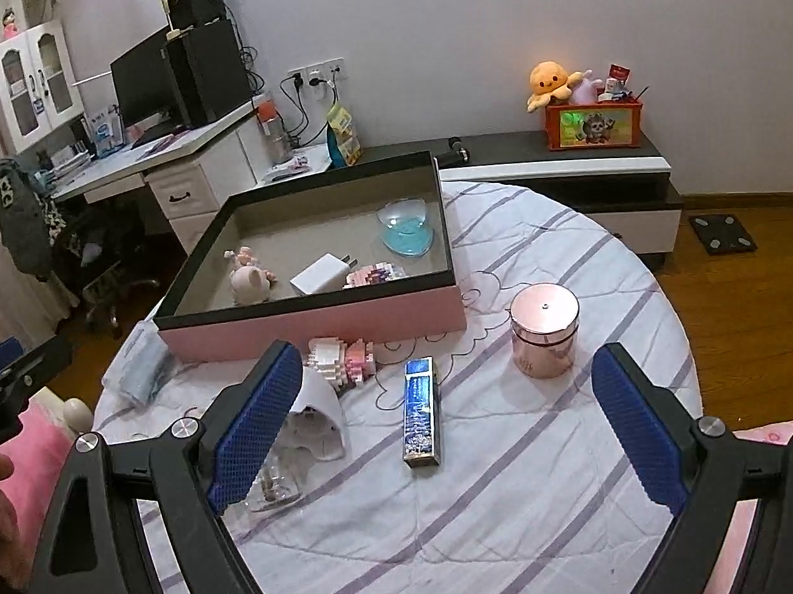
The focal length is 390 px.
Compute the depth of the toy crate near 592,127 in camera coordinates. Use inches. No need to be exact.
47 in
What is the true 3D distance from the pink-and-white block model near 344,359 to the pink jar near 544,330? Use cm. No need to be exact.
15 cm
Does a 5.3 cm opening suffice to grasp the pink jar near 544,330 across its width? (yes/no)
Yes
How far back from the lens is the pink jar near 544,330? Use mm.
229 mm
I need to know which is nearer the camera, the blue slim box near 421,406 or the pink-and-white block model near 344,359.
The blue slim box
